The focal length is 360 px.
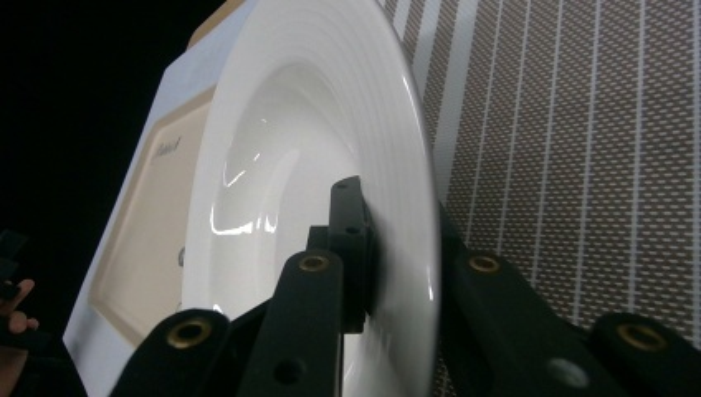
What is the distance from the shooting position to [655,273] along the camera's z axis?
98mm

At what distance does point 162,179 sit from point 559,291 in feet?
1.478

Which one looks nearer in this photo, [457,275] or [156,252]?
[457,275]

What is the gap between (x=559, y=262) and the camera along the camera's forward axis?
0.379ft

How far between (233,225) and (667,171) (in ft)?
0.637

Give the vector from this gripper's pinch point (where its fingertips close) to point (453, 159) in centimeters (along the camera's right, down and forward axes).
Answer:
(3.6, -2.3, 4.3)

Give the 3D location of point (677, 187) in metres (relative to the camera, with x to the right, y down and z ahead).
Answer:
(0.092, -0.003, 0.100)

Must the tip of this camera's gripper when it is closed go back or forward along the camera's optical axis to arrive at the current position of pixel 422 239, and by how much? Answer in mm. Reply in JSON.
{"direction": "back", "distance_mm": 41}

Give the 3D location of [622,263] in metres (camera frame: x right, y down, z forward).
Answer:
(0.079, 0.019, 0.104)

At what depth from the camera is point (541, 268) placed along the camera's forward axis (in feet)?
0.389

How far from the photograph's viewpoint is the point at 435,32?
18.6 centimetres

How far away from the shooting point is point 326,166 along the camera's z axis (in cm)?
16.6

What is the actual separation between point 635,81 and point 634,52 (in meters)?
0.012

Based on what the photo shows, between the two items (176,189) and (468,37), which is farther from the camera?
(176,189)

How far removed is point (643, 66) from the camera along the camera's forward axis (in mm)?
115

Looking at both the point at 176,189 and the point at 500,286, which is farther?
the point at 176,189

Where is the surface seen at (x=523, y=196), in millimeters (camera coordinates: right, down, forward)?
(63, -1, 130)

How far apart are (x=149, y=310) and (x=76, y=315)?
0.328 meters

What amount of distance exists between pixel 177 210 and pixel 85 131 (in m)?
0.583

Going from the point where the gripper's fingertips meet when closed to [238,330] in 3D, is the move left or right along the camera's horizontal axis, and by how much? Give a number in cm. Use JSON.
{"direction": "left", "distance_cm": 2.9}

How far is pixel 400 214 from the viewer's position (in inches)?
3.07

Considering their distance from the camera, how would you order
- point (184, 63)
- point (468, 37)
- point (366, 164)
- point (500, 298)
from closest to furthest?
point (500, 298) → point (366, 164) → point (468, 37) → point (184, 63)

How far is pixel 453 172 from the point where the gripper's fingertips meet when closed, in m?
0.058

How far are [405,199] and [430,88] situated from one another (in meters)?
0.118

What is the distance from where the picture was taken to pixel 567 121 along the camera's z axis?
0.416 ft

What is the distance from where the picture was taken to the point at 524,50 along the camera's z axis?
0.482 feet

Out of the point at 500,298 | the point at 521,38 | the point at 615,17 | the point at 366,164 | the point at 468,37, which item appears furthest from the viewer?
the point at 468,37
